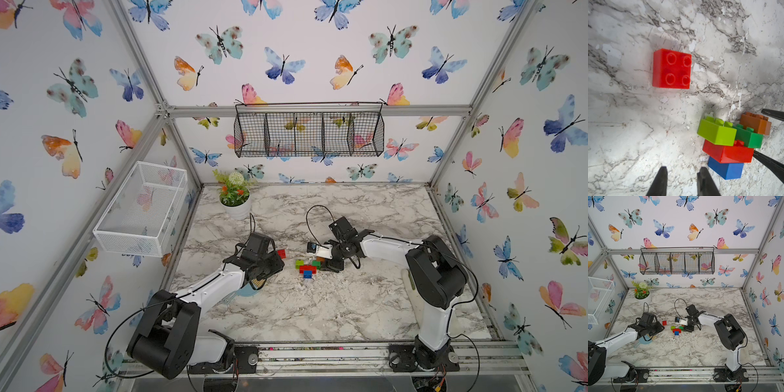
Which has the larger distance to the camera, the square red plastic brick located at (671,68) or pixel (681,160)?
pixel (681,160)
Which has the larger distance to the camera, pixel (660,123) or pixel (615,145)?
pixel (660,123)
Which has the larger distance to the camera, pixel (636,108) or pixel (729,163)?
pixel (729,163)
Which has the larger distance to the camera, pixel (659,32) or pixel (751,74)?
pixel (751,74)
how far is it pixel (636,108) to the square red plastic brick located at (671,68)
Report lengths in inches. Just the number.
1.9
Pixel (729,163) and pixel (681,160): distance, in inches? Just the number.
2.2
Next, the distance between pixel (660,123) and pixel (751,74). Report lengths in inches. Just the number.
6.4
